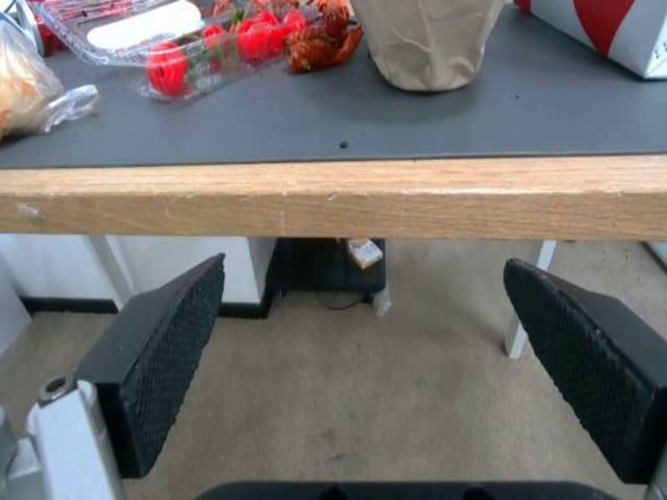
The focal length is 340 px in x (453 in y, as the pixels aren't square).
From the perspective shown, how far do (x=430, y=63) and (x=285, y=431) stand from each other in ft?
2.69

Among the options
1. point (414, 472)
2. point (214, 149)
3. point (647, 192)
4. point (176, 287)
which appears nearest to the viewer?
point (176, 287)

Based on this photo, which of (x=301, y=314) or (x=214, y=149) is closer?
(x=214, y=149)

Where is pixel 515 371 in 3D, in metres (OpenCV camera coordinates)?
(0.528, 0.262, 0.980)

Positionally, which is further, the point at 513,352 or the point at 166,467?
the point at 513,352

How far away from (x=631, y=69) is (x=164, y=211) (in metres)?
0.33

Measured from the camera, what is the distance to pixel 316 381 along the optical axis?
98.3 cm

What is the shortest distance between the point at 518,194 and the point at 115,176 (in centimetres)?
22.6

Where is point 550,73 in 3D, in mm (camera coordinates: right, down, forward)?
(170, -105, 263)

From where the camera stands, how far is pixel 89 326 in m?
1.23

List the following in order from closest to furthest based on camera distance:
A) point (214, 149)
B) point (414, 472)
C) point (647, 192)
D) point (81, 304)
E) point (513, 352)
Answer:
1. point (647, 192)
2. point (214, 149)
3. point (414, 472)
4. point (513, 352)
5. point (81, 304)

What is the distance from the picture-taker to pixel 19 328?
1241mm

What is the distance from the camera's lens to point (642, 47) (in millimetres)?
240

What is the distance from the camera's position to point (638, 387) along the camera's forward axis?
70mm

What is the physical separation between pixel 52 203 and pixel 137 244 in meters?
1.02

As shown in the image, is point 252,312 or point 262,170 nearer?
point 262,170

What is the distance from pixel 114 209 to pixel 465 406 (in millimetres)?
933

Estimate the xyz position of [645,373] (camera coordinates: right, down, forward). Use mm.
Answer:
(64, 19, 69)

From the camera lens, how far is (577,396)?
87mm

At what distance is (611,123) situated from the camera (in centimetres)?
19.6

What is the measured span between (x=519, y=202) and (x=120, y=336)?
164mm

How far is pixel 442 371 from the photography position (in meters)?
0.99

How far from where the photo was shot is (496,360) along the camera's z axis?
1003mm
